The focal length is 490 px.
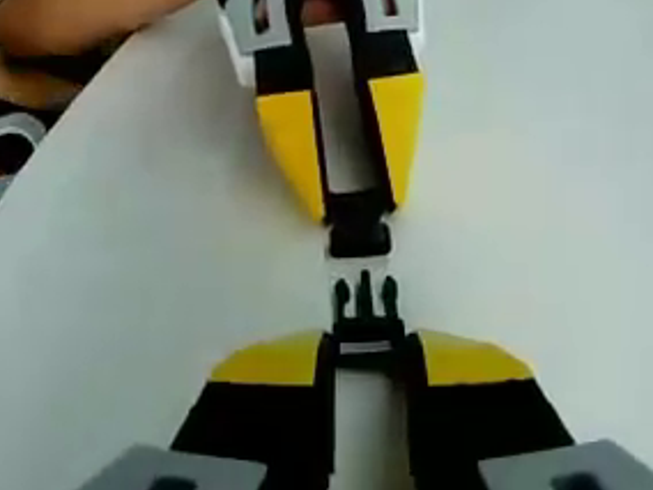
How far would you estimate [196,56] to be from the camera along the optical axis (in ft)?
0.963

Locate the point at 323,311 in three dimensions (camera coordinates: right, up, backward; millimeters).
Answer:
(-1, -20, -145)

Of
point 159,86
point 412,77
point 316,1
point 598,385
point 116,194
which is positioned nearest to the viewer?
point 598,385

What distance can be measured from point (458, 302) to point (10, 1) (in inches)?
15.54

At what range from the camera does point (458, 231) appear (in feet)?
0.535

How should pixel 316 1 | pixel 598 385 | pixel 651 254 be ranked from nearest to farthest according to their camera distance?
pixel 598 385 < pixel 651 254 < pixel 316 1

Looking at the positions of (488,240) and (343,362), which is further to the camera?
(488,240)

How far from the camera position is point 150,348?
0.140m

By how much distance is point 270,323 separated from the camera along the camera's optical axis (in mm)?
144

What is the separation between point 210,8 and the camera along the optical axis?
1.213 ft

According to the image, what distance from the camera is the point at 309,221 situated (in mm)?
174

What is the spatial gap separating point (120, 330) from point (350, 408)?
0.075 m

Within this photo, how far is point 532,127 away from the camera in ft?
0.662

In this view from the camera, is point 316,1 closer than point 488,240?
No

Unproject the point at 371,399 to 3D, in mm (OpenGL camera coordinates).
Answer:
(11, -41, -124)

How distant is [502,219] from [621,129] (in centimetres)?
9.2

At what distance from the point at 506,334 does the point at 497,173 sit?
7.6 cm

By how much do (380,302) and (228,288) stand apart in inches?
1.89

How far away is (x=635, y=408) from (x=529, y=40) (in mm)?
247

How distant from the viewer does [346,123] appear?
0.716ft

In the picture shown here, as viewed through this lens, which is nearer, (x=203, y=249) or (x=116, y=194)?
(x=203, y=249)

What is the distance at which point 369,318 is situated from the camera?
141 mm

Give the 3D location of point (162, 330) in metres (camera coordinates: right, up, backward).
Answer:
(-0.050, -0.028, -0.144)
